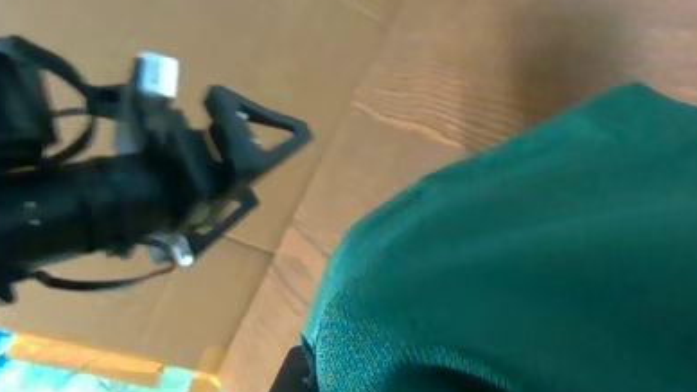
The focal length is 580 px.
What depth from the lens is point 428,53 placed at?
73.3 centimetres

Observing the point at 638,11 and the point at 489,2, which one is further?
the point at 489,2

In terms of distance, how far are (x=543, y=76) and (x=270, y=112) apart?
292 mm

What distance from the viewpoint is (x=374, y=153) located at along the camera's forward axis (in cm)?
75.2

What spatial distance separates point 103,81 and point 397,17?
16.29 inches

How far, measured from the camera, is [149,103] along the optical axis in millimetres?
388

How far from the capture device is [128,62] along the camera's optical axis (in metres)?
0.732

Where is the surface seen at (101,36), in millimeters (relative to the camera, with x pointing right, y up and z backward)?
(-306, 197, -711)

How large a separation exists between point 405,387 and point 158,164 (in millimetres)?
314

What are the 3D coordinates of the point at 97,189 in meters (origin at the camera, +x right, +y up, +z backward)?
(-0.144, 0.004, -0.332)

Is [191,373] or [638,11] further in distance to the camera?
[191,373]

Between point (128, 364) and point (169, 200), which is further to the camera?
point (128, 364)

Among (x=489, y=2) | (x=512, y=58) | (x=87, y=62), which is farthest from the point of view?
(x=87, y=62)

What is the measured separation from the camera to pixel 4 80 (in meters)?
0.314

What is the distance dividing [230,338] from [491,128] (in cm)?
54.0

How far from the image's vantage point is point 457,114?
0.641m

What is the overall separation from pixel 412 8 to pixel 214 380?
2.085ft

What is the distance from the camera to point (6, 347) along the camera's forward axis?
776mm

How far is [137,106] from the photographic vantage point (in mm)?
384

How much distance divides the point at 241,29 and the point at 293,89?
0.110 meters

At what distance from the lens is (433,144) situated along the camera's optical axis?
2.149 ft

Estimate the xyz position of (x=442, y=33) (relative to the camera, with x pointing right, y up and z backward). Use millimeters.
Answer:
(118, 204, -725)

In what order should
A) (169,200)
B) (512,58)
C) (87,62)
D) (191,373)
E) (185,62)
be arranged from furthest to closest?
(191,373)
(185,62)
(87,62)
(512,58)
(169,200)
